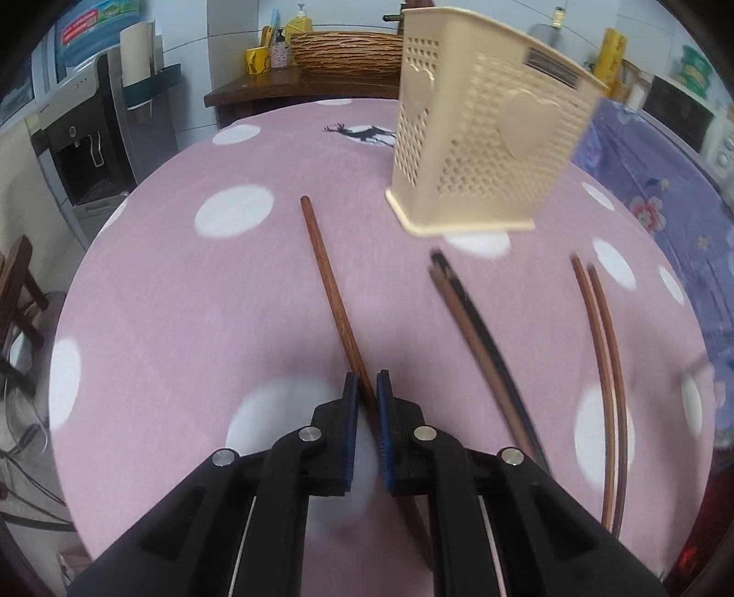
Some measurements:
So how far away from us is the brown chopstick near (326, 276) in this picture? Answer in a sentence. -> The z-distance from the camera to the brown chopstick near (326, 276) is 16.6 centimeters.
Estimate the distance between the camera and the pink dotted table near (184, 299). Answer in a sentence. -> The depth of the pink dotted table near (184, 299) is 14.9 centimeters.
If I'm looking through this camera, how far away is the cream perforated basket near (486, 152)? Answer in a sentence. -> The depth at the cream perforated basket near (486, 152) is 14.4 centimeters.
